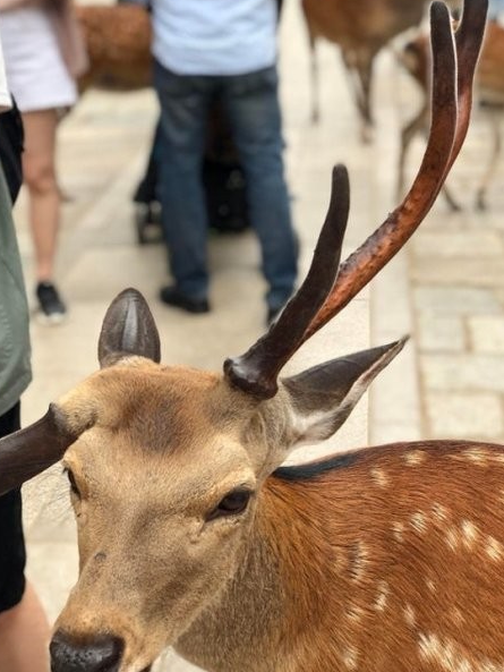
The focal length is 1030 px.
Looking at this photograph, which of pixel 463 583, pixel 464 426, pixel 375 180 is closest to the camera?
pixel 463 583

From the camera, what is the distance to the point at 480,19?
1648 mm

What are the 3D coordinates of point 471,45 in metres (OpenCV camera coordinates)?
(0.35, -0.46, 1.68)

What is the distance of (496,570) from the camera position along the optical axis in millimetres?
1735

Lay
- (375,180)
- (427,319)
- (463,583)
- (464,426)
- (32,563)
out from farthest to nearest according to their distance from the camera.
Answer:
(375,180) → (427,319) → (464,426) → (32,563) → (463,583)

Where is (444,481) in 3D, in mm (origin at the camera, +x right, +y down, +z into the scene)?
(347, 261, 1862)

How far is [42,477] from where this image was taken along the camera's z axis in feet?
6.06

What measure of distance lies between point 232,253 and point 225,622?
413 cm

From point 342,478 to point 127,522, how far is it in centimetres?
60

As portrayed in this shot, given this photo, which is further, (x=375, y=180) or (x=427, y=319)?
(x=375, y=180)

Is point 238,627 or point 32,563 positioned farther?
point 32,563

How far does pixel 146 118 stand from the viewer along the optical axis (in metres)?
9.46

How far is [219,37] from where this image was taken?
4412 mm

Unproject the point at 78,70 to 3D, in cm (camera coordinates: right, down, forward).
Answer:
(-77, -118, 463)

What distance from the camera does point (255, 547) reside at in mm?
1772

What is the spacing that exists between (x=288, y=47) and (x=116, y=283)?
7.66 meters

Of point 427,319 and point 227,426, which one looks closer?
point 227,426

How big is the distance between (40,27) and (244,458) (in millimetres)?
3312

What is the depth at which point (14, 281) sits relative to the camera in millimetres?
1960

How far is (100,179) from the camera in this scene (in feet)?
24.6

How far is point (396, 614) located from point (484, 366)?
2804 mm

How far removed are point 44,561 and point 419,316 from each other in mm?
2379

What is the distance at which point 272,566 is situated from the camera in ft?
5.88
